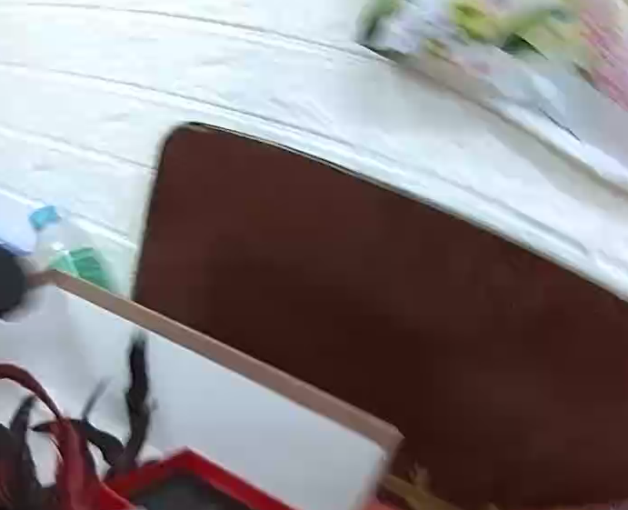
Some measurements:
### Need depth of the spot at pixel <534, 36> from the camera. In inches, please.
Roughly 14.9 inches

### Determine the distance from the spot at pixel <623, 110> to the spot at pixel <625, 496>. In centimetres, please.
Roughly 32.7 centimetres

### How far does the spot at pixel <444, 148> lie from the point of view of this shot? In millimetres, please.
Roughly 467 millimetres

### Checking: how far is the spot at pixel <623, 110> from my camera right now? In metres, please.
Roughly 0.370 metres

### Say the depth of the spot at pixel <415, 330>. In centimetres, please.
Roughly 47.9 centimetres

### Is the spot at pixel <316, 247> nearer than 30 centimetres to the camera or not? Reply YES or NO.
NO

